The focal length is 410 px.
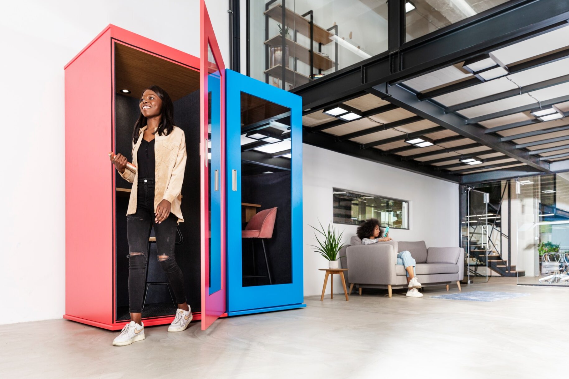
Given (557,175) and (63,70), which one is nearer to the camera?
(63,70)

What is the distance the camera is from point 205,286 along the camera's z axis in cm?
264

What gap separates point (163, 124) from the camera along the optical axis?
287 centimetres

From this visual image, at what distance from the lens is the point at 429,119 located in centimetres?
566

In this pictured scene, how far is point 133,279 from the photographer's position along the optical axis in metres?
2.64

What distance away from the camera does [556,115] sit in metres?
6.03

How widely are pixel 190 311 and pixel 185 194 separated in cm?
122

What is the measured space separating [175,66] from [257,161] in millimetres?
1190

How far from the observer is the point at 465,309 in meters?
4.37

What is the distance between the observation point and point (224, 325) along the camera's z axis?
3.19 meters

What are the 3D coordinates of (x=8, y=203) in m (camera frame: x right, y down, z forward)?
(-2.23, 0.12, 3.28)

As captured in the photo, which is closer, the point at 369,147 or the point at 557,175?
the point at 369,147

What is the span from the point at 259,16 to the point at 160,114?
3.49 metres

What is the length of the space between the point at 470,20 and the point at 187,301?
3.63 meters

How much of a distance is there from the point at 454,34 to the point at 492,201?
23.5 feet

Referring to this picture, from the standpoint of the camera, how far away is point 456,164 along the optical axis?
9132 millimetres

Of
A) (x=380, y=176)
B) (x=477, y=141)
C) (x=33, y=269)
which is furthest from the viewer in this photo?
(x=380, y=176)

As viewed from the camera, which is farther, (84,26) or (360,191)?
(360,191)

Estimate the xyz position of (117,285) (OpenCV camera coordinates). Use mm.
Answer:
(-1573, 898, 3843)

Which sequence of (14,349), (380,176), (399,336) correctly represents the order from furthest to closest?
(380,176) > (399,336) > (14,349)

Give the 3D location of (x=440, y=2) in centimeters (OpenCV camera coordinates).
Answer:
(153, -184, 403)

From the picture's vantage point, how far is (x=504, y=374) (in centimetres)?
193

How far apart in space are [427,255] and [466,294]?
196 cm
